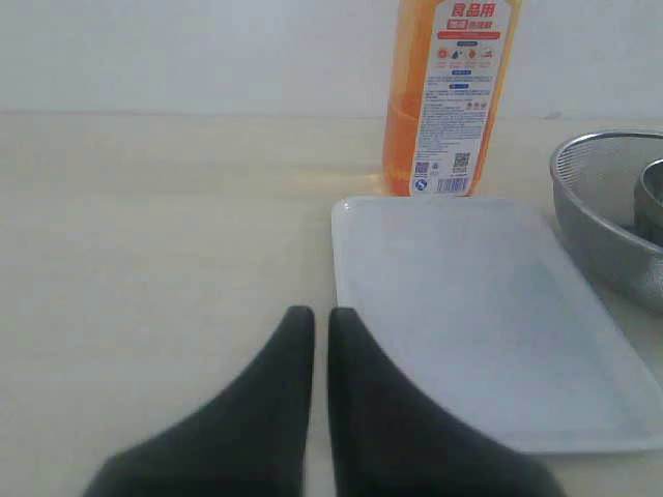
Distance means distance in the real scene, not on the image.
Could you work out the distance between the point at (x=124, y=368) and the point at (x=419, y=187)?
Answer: roughly 0.293 m
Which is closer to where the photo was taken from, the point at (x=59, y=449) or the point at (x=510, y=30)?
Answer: the point at (x=59, y=449)
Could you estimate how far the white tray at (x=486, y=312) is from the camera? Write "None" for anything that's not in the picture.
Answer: roughly 0.367 m
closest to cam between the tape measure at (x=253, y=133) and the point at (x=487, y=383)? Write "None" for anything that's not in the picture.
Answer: None
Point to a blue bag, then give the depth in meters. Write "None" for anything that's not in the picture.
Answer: None
